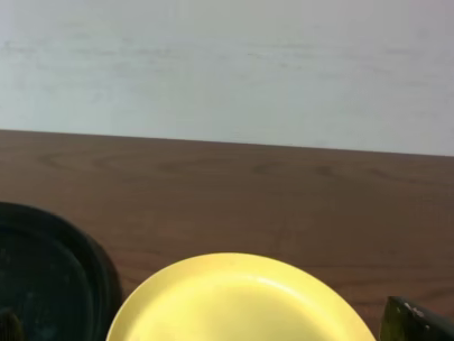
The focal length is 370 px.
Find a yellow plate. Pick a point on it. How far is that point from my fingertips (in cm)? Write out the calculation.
Where the fingertips would meet: pixel (189, 334), depth ≈ 9.5 cm
Yellow plate: pixel (234, 332), depth ≈ 27.6 cm
Ahead = object depth - fingertip depth = 27.6 - 9.5 = 18.1 cm
Right of the fingertips ≈ 3.4 cm
Down from the fingertips ≈ 6.6 cm
Total distance = √(ahead² + right² + down²) = √(18.1² + 3.4² + 6.6²) = 19.6 cm
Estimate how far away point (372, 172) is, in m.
0.516
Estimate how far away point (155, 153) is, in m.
0.575
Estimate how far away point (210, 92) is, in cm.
57.3
